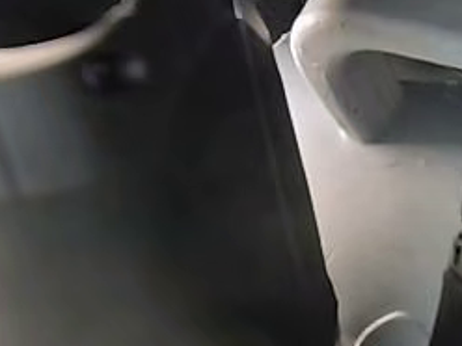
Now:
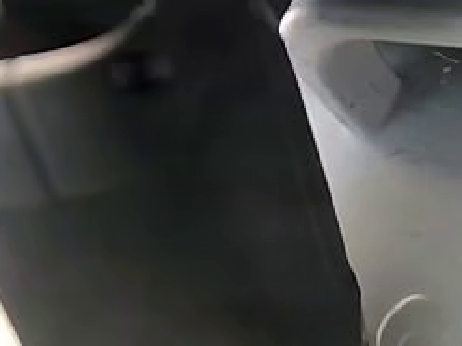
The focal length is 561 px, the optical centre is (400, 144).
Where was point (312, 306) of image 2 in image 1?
on the gripper
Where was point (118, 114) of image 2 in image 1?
on the gripper
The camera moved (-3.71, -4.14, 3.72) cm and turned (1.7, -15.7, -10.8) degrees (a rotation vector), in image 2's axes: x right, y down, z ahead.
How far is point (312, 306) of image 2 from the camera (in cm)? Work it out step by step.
Match in image 1: it moves with the camera, so can't triangulate
Depth: about 6.7 cm
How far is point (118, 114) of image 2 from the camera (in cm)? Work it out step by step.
Match in image 1: it moves with the camera, so can't triangulate
Depth: about 5.2 cm
